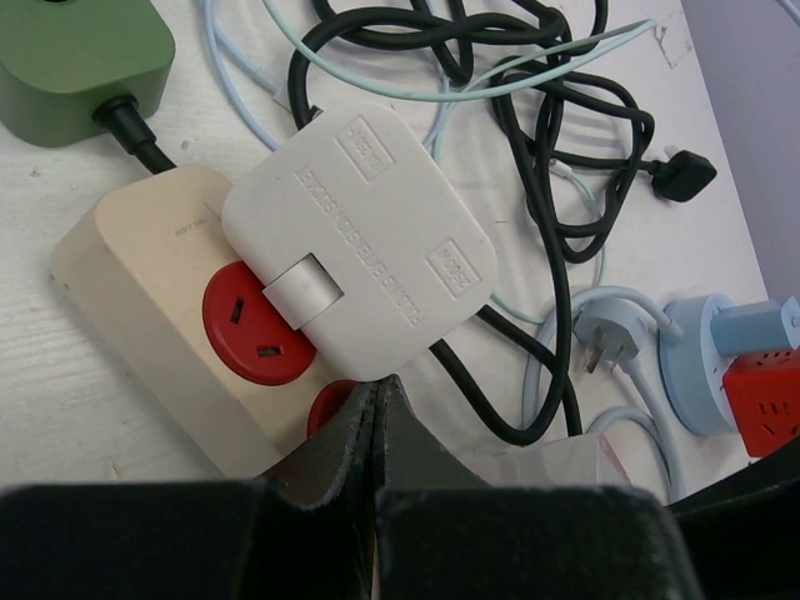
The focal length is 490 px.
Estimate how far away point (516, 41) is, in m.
0.252
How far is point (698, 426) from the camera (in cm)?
33.5
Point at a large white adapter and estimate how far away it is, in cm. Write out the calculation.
Position in the image: (370, 256)
Edges: (287, 143), (433, 341)
Apparent size = √((433 − 287)² + (341 − 143)²) = 246 px
Real size ≈ 6.2 cm
Depth = focal length × real size ÷ apparent size = 490 × 6.2 ÷ 246 = 12.3 cm
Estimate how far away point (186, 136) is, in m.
0.166
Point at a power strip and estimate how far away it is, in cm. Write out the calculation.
Position in the image: (140, 261)
Edges: (111, 192), (305, 429)
Apparent size = √((305 − 111)² + (429 − 192)²) = 306 px
Real size ≈ 7.7 cm
Depth = focal length × real size ÷ apparent size = 490 × 7.7 ÷ 306 = 12.3 cm
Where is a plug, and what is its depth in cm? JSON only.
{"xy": [688, 174], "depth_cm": 36.2}
